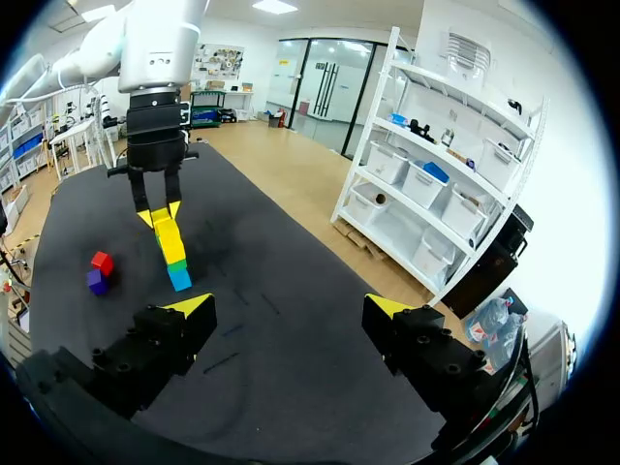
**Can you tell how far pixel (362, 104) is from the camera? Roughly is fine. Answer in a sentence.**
I'd estimate 2.8 meters.

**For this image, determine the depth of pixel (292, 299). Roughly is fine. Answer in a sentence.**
Its depth is about 0.3 meters.

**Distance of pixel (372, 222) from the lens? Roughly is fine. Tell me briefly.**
1.6 meters, roughly.

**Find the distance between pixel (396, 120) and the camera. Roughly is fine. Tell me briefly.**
Somewhere near 1.2 meters.

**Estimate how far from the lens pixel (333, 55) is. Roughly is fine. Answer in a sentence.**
The camera is 2.7 meters from pixel (333, 55).

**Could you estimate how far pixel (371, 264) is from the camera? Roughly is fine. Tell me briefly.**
Maybe 1.5 meters.

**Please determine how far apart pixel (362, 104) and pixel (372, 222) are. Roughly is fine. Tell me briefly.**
Roughly 2.3 meters.

